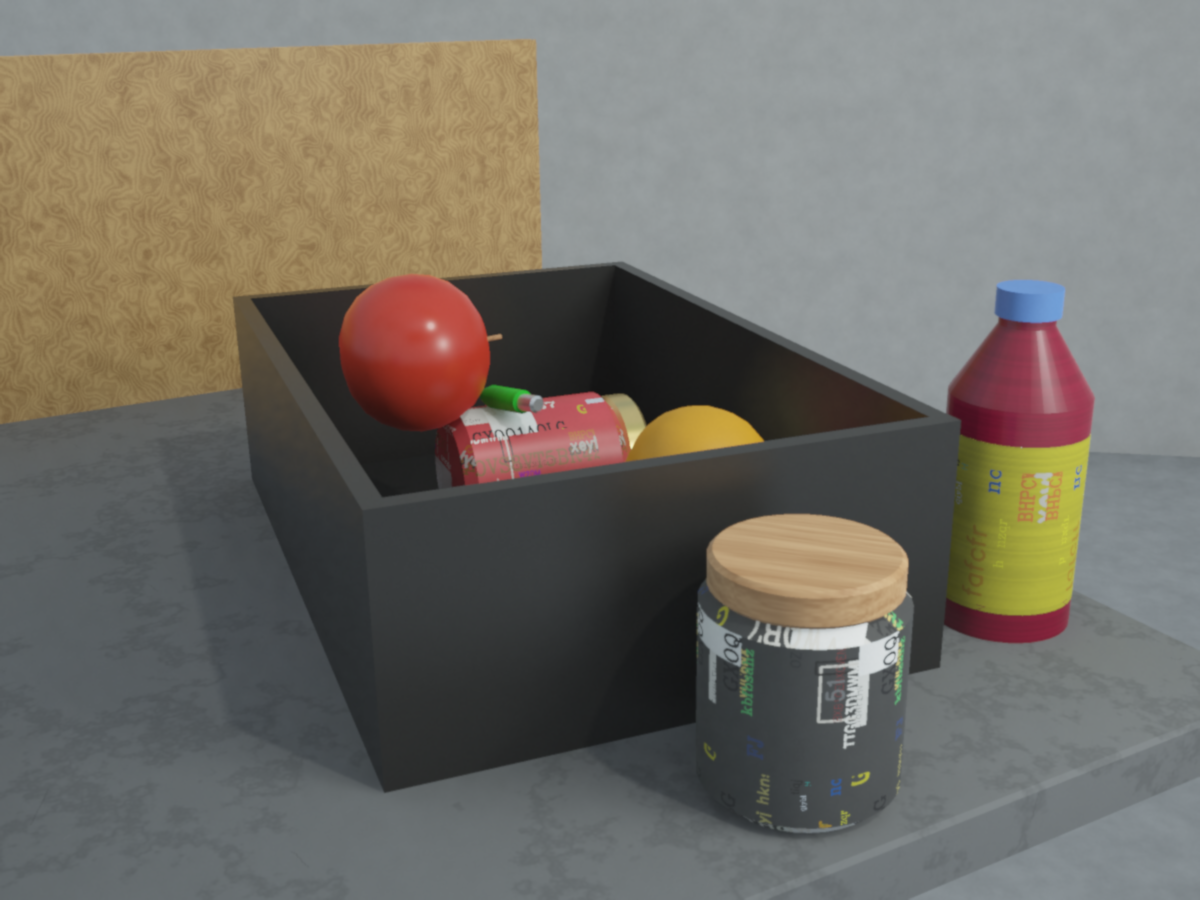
Operator: How far off is the bottle at (1018, 472) from the plug at (511, 400) (inches)?
Robot: 10.3 inches.
Operator: I need to know if the plug at (511, 400) is closer than 14 inches to the camera. Write 1 for yes and 0 for no.
Robot: 0
Operator: 10 inches — is the jar at (802, 671) closer than that to the camera? Write 1 for yes and 0 for no.
Robot: 0
Operator: How far away from the viewer does the spot at pixel (897, 532) sit (inches)?
Robot: 22.6 inches.
Operator: Camera distance of the bottle at (1018, 472) (inches)?
Robot: 23.7 inches.
Operator: Depth comparison between the spot at pixel (565, 298) and the spot at pixel (717, 320): which is farther?
Robot: The spot at pixel (565, 298).
Operator: What's the range from the camera to the spot at pixel (537, 671) (inches)?
Robot: 20.8 inches.
Operator: Distance from camera to the spot at pixel (690, 462): does it exceed 8 inches? Write 1 for yes and 0 for no.
Robot: 1
